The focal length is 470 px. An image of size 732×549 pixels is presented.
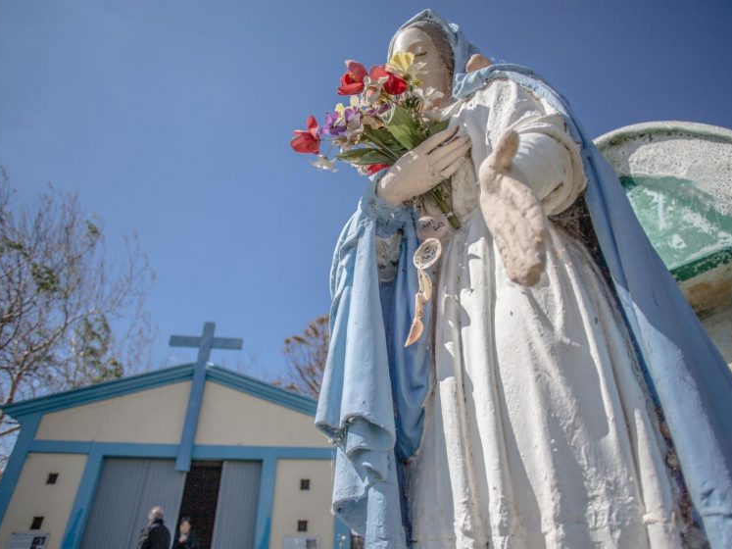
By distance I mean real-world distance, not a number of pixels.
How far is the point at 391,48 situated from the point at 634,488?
242 centimetres

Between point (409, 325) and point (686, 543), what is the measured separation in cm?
103

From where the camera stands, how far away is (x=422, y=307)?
1722 mm

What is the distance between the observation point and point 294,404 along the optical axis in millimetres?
9570

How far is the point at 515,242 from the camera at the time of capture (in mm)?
1049

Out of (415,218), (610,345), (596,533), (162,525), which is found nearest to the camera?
(596,533)

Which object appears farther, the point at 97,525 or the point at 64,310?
the point at 64,310

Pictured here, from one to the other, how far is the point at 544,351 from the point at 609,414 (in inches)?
8.7

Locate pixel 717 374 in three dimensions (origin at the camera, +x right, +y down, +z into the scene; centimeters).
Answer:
(92, 26, 124)

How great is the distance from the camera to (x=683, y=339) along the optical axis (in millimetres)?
1272

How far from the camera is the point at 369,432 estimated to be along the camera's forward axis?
1473 millimetres

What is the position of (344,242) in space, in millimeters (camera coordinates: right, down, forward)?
(-93, -138, 2049)

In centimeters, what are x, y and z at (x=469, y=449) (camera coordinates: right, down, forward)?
(30, 51, 138)

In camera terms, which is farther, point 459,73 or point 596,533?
point 459,73

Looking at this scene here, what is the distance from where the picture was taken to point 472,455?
4.50ft

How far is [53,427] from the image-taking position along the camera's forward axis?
8.73m

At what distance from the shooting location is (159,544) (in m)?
7.18

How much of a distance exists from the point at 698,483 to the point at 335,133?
1.73 metres

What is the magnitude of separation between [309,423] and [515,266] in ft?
30.0

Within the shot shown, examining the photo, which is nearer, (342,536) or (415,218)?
(415,218)

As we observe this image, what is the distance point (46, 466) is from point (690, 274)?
32.9 ft

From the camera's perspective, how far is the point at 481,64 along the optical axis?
7.81 feet

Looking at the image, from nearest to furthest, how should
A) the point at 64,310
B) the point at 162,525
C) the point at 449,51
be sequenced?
the point at 449,51 → the point at 162,525 → the point at 64,310
